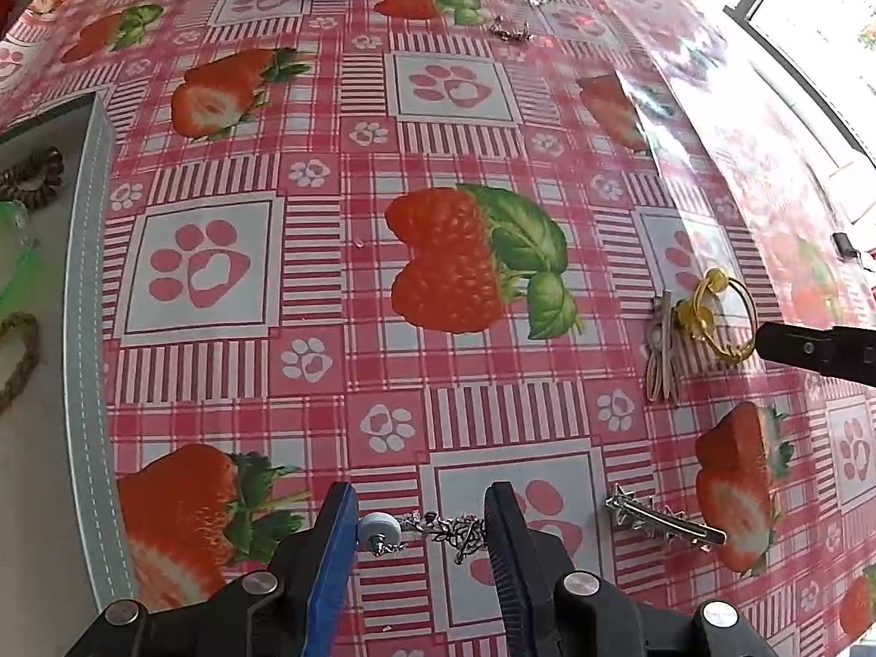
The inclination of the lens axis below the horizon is 65°.
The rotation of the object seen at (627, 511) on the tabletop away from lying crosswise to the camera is 23°.
